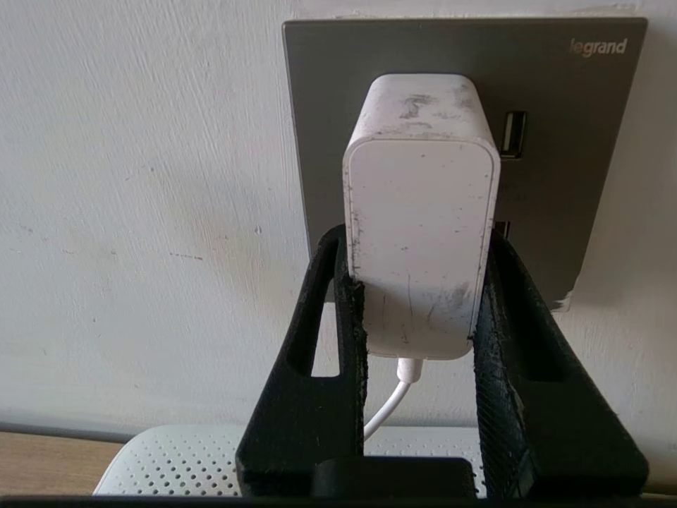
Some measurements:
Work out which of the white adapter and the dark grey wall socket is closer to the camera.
The white adapter

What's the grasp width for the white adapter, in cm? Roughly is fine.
3 cm

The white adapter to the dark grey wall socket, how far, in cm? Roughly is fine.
6 cm

